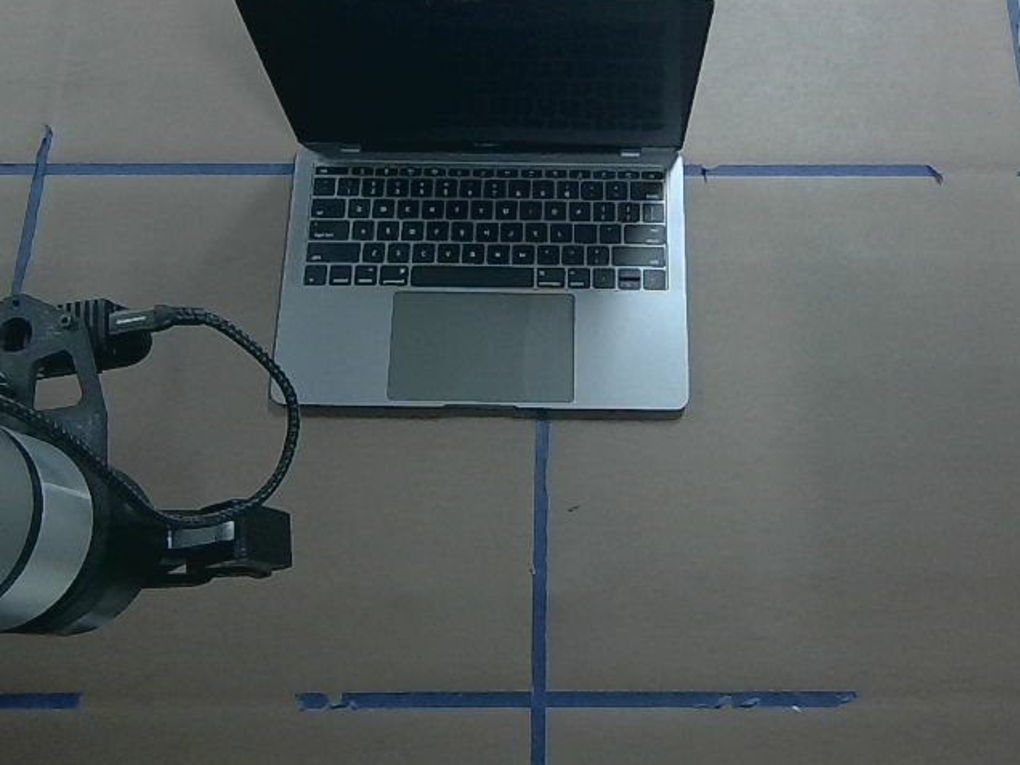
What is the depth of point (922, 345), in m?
0.85
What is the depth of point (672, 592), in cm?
78.4
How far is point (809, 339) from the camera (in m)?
0.85
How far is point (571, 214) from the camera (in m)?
0.87
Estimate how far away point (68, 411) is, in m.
0.46
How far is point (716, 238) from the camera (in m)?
0.88
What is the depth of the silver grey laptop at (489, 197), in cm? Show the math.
Real size ≈ 31.2 cm
Opposite edges: (291, 197), (687, 197)
Apparent size = 687 − 291 = 396 px
Focal length ≈ 1120 px
Depth = focal length × real size / apparent size = 1120 × 31.2 / 396 = 88.2 cm
